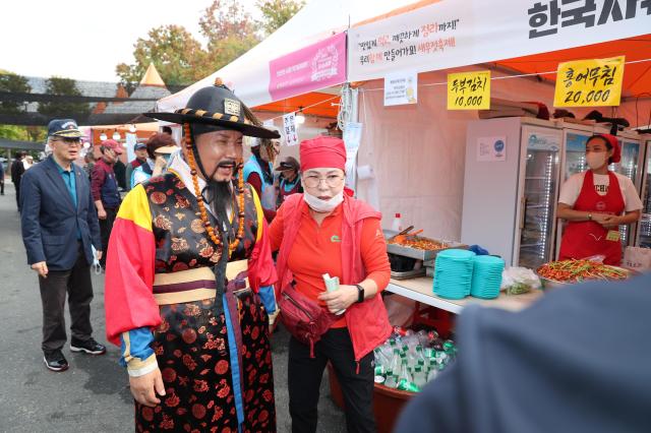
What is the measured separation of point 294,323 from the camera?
85.3 inches

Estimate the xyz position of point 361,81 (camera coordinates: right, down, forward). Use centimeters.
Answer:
(32, -118, 359)

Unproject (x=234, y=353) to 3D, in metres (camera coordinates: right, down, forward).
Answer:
(-0.41, 0.62, 1.87)

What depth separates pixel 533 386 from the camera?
0.35 metres

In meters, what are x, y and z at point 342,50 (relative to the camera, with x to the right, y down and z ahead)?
(0.15, -1.44, 3.57)

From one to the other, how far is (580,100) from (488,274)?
1.17 m

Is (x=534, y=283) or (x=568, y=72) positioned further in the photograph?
(x=534, y=283)

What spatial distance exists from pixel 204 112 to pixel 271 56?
3.24m

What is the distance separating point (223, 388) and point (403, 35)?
2.68 metres

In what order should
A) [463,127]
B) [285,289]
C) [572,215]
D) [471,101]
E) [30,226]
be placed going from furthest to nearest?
[463,127]
[572,215]
[30,226]
[471,101]
[285,289]

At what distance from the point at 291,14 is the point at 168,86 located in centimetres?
2547

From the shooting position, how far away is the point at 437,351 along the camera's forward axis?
3232 mm

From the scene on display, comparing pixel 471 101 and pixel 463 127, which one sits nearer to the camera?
pixel 471 101

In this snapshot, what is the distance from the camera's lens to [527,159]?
4.77m

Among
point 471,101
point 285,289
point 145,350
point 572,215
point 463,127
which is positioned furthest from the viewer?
point 463,127

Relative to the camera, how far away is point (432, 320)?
3725 millimetres

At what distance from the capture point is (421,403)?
1.27 ft

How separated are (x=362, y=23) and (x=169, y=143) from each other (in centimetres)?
238

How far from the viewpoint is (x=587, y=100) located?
7.51ft

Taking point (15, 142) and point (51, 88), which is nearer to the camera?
point (51, 88)

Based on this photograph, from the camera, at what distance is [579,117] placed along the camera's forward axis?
6617mm

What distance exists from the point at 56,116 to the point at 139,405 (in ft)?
43.0

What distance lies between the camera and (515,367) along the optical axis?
1.16 ft
